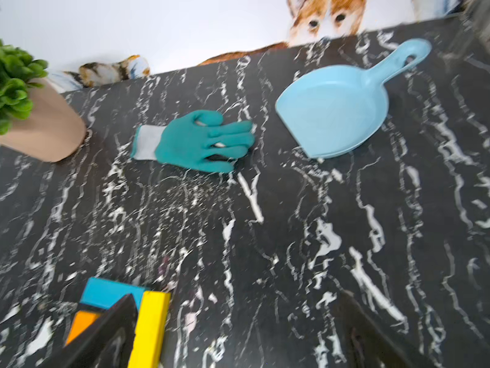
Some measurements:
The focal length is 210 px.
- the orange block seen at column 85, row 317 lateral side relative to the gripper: Left.
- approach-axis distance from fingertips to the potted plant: 9.5in.
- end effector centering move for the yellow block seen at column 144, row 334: Left: 4.3in, then down: 6.3in.
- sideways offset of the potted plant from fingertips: Left: 12.9in.
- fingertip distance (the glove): 11.2in.
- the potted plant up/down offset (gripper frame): Up: 2.0in.
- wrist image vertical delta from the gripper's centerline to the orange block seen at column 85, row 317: Down: 6.6in.
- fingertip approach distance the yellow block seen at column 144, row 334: 3.1in.
